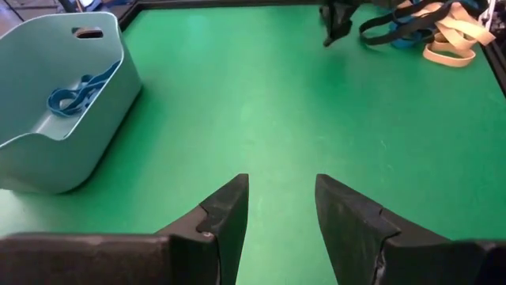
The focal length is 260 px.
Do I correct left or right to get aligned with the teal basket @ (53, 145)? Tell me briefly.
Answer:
From what I can see, left.
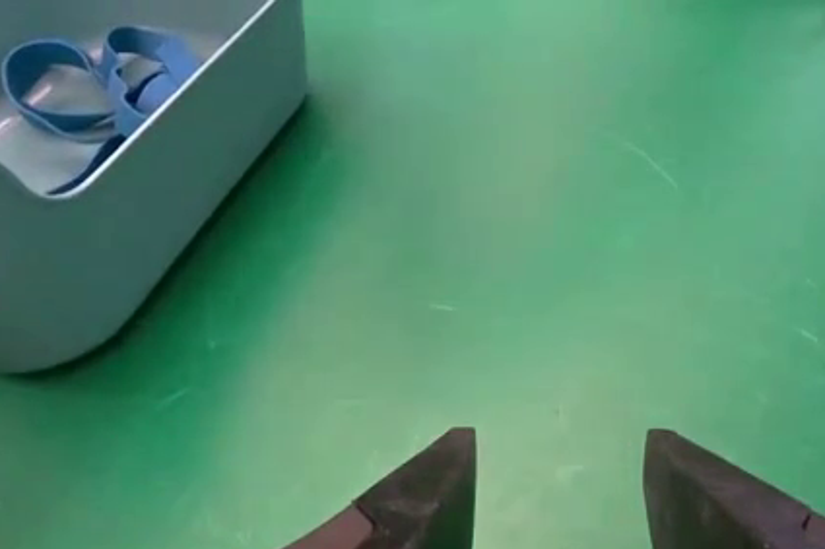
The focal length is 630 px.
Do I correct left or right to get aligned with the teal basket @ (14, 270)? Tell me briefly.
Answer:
From what I can see, left.
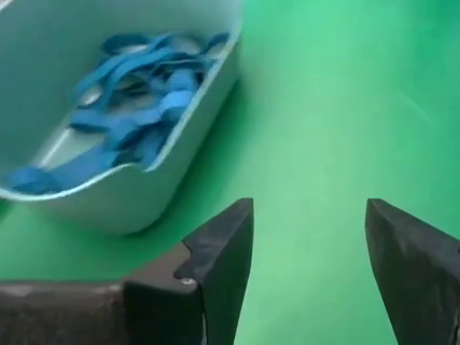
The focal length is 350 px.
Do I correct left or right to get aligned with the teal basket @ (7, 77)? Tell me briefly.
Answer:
From what I can see, left.
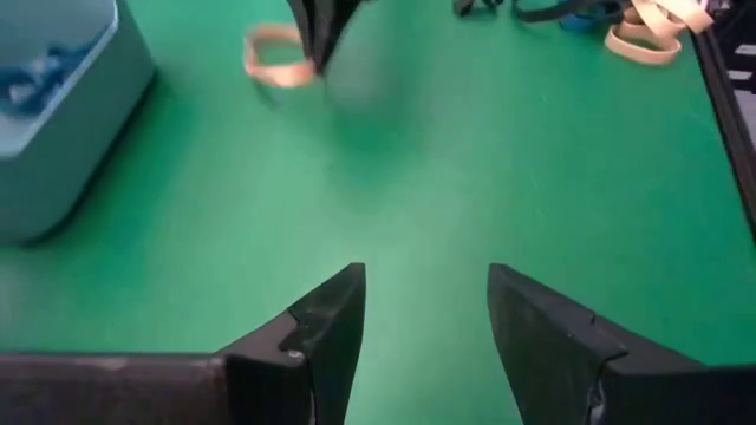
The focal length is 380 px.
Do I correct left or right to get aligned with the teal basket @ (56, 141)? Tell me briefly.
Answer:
From what I can see, left.
